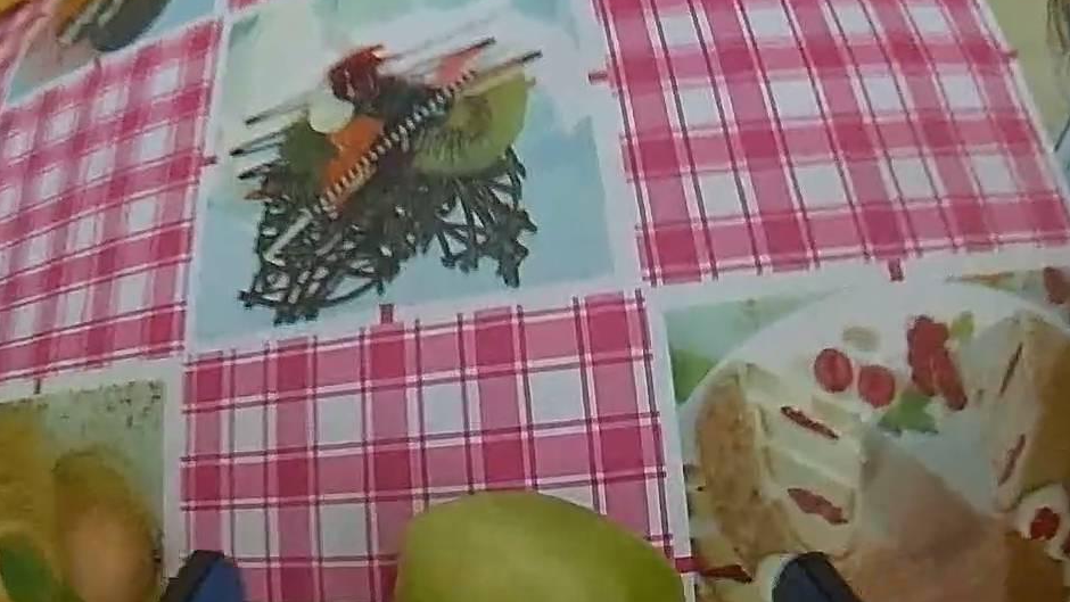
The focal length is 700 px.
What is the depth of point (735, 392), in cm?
14.7
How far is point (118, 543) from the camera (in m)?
0.15
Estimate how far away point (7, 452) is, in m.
0.18
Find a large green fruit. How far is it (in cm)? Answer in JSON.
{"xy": [521, 593], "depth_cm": 11.3}
